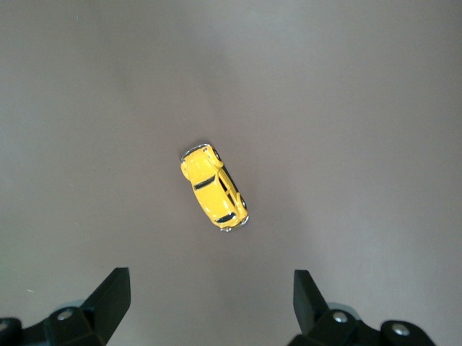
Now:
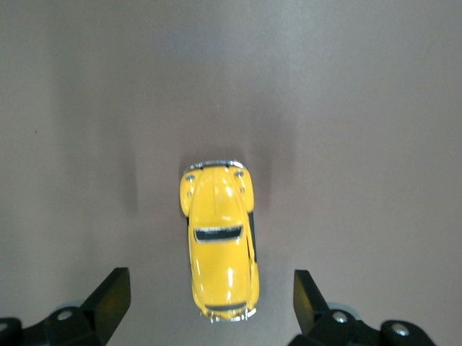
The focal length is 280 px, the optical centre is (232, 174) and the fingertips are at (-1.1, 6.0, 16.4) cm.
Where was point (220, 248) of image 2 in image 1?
[208, 189]
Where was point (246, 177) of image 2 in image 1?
[209, 149]
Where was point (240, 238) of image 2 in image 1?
[215, 181]
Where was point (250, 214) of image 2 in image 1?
[222, 168]
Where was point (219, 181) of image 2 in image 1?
[196, 157]
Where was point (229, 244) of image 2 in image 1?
[211, 185]
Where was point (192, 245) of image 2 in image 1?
[196, 193]
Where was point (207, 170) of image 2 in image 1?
[190, 154]
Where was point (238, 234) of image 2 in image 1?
[214, 179]
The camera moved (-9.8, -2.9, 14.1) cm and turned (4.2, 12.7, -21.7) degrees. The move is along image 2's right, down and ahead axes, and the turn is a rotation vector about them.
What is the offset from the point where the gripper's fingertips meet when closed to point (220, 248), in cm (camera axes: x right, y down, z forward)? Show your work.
Match in image 1: (208, 189)
Lens distortion: small
Without the rotation = (208, 189) rotated by (-4.2, -12.7, 21.7) degrees = (136, 188)
Shift in x = 136 - 220 = -84 px
Pixels from centre = 136 - 232 = -96 px
Depth = (focal length * move right - pixels from centre * move ahead) / shift = (280 * (-9.8) - (-96) * 14.1) / (-84) = (-2744 - (-1353.6)) / (-84) = -1390.4 / (-84) = 16.6 cm
Right of the camera = (x - centre x) * depth / focal length = (220 - 232) * 16.6 / 280 = -0.7 cm
Down from the camera = (y - centre y) * depth / focal length = (248 - 174) * 16.6 / 280 = 4.4 cm
From the fingertips = (right, down, depth) - fingertips = (-0.7, 4.4, 16.6) - (-1.1, 6.0, 16.4) = (0.4, -1.6, 0.2) cm
Would closing now pinch that exact spot? maybe
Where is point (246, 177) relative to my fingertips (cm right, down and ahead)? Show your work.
Match in image 1: (209, 149)
Lens distortion: small
Without the rotation = (209, 149) rotated by (-4.2, -12.7, 21.7) degrees = (154, 150)
Shift in x = 154 - 246 = -92 px
Pixels from centre = 154 - 232 = -78 px
Depth = (focal length * move right - pixels from centre * move ahead) / shift = (280 * (-9.8) - (-78) * 14.1) / (-92) = (-2744 - (-1099.8)) / (-92) = -1644.2 / (-92) = 17.9 cm
Right of the camera = (x - centre x) * depth / focal length = (246 - 232) * 17.9 / 280 = 0.9 cm
Down from the camera = (y - centre y) * depth / focal length = (177 - 174) * 17.9 / 280 = 0.2 cm
From the fingertips = (right, down, depth) - fingertips = (0.9, 0.2, 17.9) - (-1.1, 6.0, 16.4) = (2.0, -5.8, 1.5) cm
Would closing now pinch that exact spot? no
